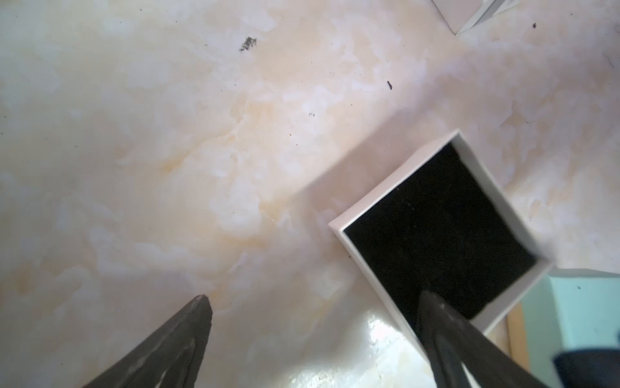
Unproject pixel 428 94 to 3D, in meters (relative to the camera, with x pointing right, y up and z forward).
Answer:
(0.083, 0.060, 0.155)

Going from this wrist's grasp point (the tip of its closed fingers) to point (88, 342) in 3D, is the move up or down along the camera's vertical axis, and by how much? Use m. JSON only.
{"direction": "down", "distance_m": 0.017}

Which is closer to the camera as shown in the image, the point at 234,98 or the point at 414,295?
the point at 414,295

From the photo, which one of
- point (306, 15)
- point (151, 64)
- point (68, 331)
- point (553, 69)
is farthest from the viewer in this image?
point (553, 69)

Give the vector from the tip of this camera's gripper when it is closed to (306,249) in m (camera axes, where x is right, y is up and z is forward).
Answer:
(-0.004, 0.017, 0.027)

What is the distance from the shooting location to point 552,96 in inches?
6.84

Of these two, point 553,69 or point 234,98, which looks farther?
point 553,69

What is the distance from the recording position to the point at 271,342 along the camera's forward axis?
0.111 meters

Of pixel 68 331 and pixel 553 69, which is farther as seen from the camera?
pixel 553 69

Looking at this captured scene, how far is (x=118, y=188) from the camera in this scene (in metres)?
0.113

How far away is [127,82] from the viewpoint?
12.3 centimetres

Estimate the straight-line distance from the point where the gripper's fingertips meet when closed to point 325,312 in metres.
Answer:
0.028

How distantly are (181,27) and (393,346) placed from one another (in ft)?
0.710

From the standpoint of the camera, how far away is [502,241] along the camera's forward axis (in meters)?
0.108

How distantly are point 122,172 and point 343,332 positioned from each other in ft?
0.468

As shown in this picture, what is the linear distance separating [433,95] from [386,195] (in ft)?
0.318

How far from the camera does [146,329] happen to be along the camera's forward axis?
0.104m

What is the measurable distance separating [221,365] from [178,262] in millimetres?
52

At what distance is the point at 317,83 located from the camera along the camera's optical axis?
0.142 meters

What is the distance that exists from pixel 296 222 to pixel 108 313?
0.098 meters

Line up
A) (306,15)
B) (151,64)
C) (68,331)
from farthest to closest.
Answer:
(306,15) → (151,64) → (68,331)

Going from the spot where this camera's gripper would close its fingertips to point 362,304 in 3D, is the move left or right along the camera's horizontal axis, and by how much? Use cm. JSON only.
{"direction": "right", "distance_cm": 2.8}

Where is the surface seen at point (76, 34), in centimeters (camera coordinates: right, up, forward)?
(-13.5, 8.0, 12.3)

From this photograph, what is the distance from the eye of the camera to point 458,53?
16.6 cm

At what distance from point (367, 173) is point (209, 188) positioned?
0.093 meters

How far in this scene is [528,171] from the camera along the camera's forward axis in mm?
157

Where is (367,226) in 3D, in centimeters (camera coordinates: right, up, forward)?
(2.6, -1.8, 10.2)
